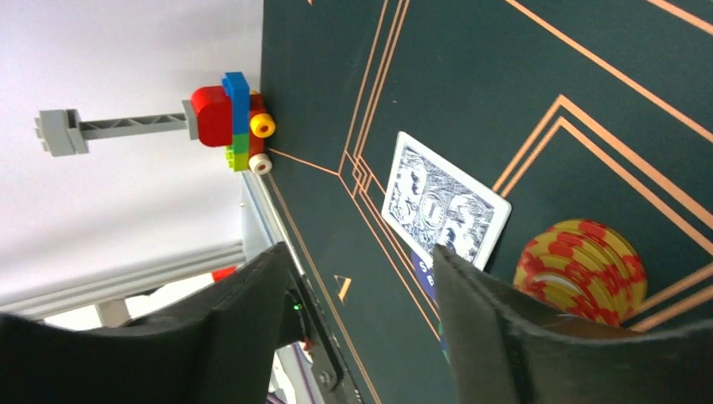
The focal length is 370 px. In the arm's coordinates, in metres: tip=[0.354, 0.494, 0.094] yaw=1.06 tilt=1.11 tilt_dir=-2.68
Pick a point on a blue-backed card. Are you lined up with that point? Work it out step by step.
Blue-backed card: pixel (445, 206)
Where the gripper would land if lowered vertically: (479, 239)
Error right in the picture ≈ -0.026 m
Error up in the picture ≈ 0.011 m
Picture right, in the arm's axes = (cos(yaw), sin(yaw)) = (cos(1.06), sin(1.06)) = (0.489, 0.872)
Picture up, in the arm's axes = (-sin(yaw), cos(yaw)) = (-0.872, 0.489)
Move = error right × picture right + error up × picture up = -0.026 × (0.489, 0.872) + 0.011 × (-0.872, 0.489) = (-0.022, -0.017) m
Target = tip + move = (0.354, 0.494) + (-0.022, -0.017) = (0.332, 0.477) m
Distance to move = √((-0.022)² + (-0.017)²) = 0.028 m
Lined up (within 0.02 m)? 0.028 ≥ 0.02, so no
